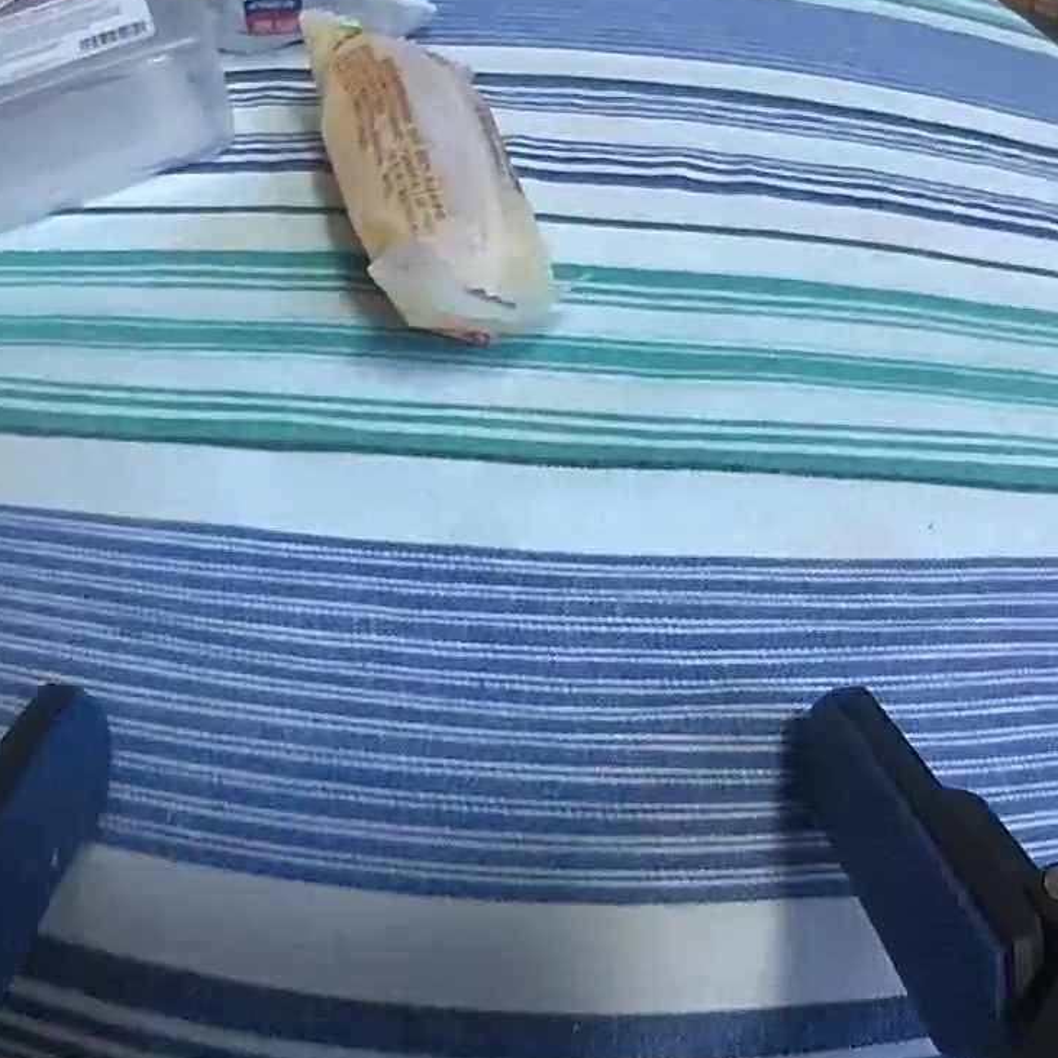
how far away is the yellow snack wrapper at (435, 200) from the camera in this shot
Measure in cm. 13.9 centimeters
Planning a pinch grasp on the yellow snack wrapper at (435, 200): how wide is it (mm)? 29 millimeters
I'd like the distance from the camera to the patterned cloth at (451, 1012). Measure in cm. 9.3 centimeters
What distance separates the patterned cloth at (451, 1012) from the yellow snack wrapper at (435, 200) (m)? 0.118 meters
